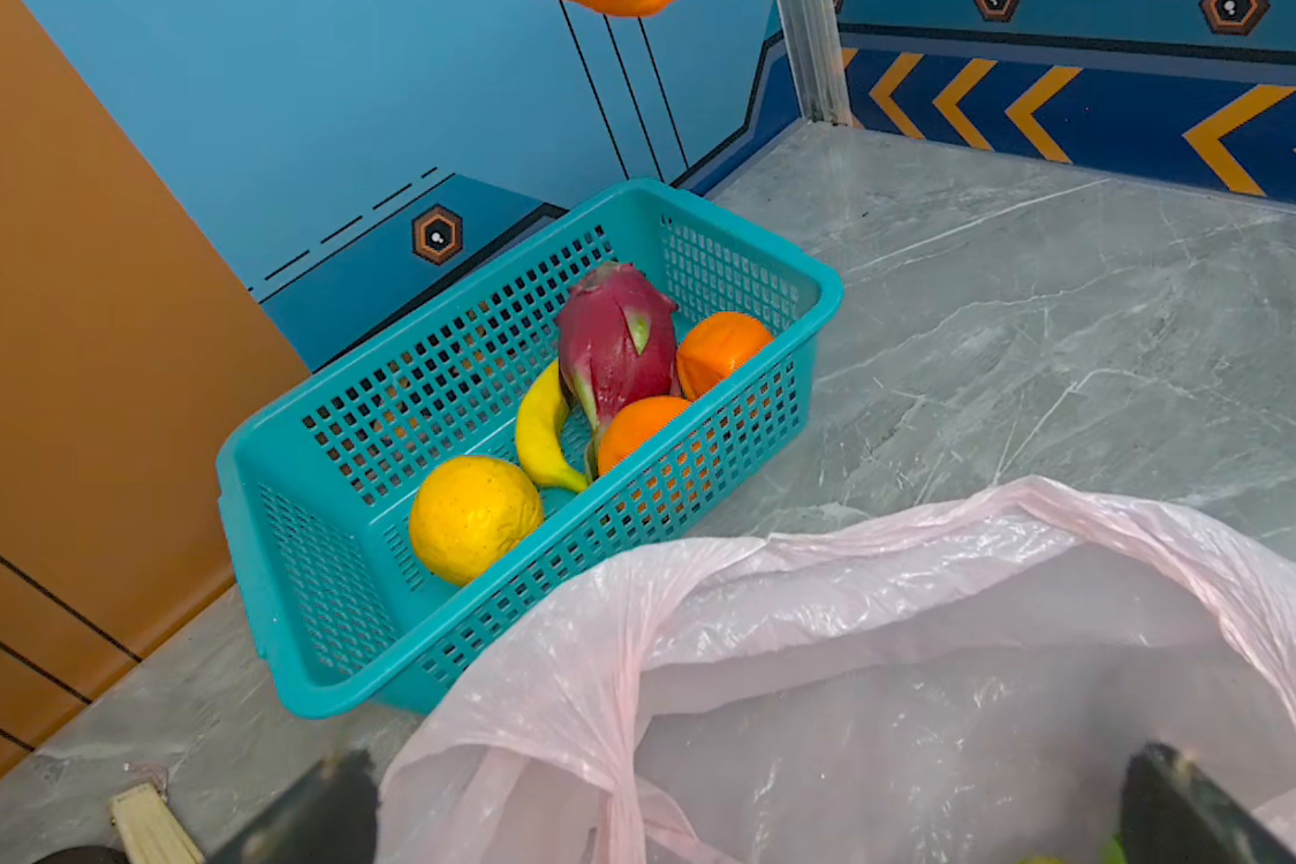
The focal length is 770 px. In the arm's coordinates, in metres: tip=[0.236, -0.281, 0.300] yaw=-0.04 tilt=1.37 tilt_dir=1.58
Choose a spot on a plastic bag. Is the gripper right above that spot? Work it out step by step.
Plastic bag: pixel (781, 820)
Where the gripper would land: below the image
Error right in the image: about -0.049 m
Error up in the image: about 0.112 m
Image right, in the arm's axes = (cos(yaw), sin(yaw)) = (cos(-0.04), sin(-0.04)) = (0.999, -0.040)
Image up, in the arm's axes = (-sin(yaw), cos(yaw)) = (0.040, 0.999)
Move = error right * image right + error up * image up = -0.049 * (0.999, -0.040) + 0.112 * (0.040, 0.999) = (-0.044, 0.114) m
Target = tip + move = (0.236, -0.281) + (-0.044, 0.114) = (0.192, -0.167) m
Distance to move = sqrt((-0.044)^2 + 0.114^2) = 0.122 m
Lined up (within 0.02 m)? 0.122 >= 0.02, so no
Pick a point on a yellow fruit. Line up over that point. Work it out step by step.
Yellow fruit: pixel (474, 509)
Where the gripper would land: below the image
Error right in the image: about -0.216 m
Error up in the image: about 0.264 m
Image right, in the arm's axes = (cos(yaw), sin(yaw)) = (cos(-0.04), sin(-0.04)) = (0.999, -0.040)
Image up, in the arm's axes = (-sin(yaw), cos(yaw)) = (0.040, 0.999)
Move = error right * image right + error up * image up = -0.216 * (0.999, -0.040) + 0.264 * (0.040, 0.999) = (-0.205, 0.272) m
Target = tip + move = (0.236, -0.281) + (-0.205, 0.272) = (0.031, -0.009) m
Distance to move = sqrt((-0.205)^2 + 0.272^2) = 0.341 m
Lined up already (within 0.02 m)? 0.341 >= 0.02, so no
